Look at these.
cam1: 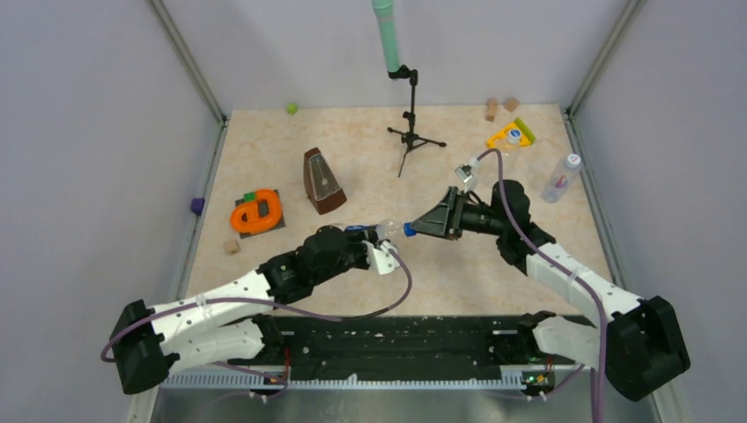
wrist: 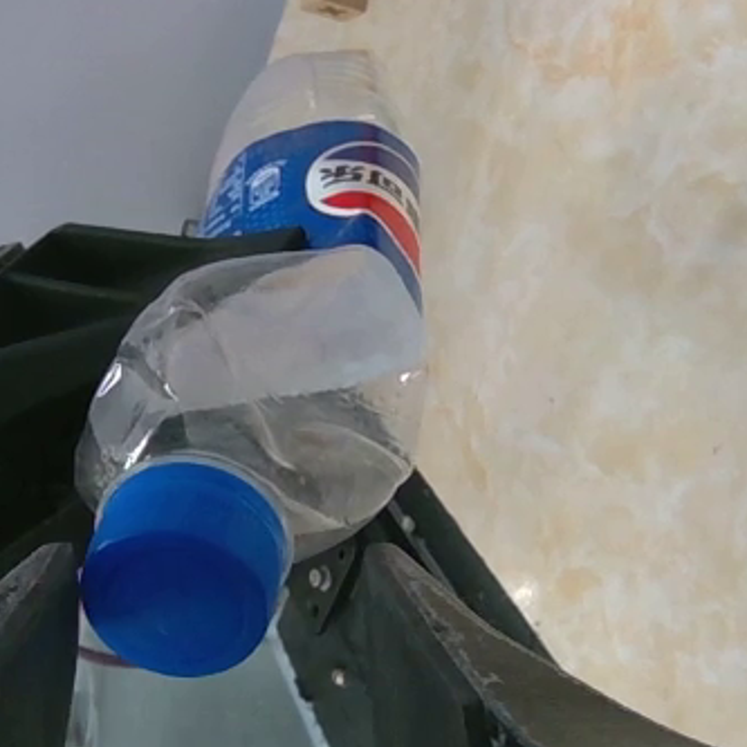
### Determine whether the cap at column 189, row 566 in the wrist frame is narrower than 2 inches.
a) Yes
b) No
a)

